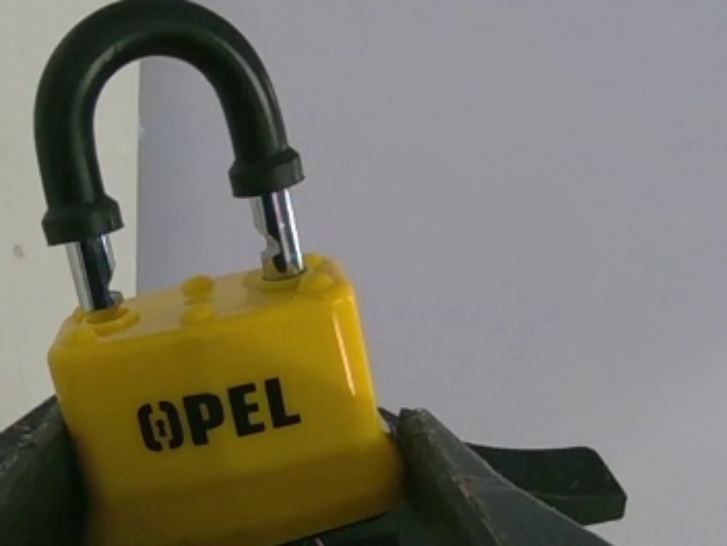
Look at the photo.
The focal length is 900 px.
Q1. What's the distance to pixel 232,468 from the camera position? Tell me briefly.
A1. Estimated at 4.8in.

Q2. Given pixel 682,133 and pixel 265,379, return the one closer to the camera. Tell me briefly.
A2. I'd say pixel 265,379.

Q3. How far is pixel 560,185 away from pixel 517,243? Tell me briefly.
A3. 2.3in or so.

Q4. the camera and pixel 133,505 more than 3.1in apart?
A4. yes

